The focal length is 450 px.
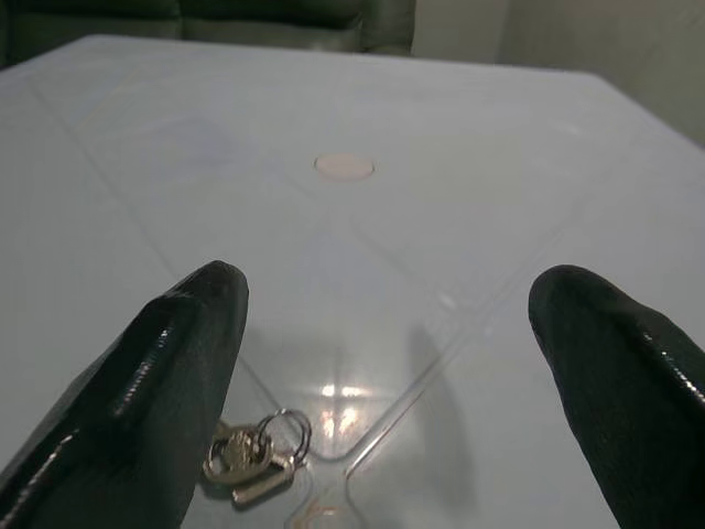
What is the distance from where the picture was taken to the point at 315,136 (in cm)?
38.7

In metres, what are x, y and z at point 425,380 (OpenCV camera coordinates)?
(0.031, 0.051, 0.190)

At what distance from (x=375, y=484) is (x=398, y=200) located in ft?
0.653

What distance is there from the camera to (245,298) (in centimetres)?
10.3

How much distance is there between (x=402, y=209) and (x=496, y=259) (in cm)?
7.1

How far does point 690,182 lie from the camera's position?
0.377 m

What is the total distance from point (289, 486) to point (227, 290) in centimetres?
9.3

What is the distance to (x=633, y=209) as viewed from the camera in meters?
0.328

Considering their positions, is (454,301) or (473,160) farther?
(473,160)

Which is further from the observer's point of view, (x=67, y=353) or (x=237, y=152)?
(x=237, y=152)

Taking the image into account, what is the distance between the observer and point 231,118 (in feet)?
1.338

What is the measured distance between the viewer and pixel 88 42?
2.179 feet

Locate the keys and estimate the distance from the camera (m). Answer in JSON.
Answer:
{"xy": [251, 459], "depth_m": 0.155}

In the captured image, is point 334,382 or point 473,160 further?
point 473,160

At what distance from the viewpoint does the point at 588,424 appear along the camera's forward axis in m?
0.080

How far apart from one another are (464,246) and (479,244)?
0.011m

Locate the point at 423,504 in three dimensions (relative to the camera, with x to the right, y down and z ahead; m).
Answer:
(0.024, 0.082, 0.149)

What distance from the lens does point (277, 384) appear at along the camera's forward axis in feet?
0.596
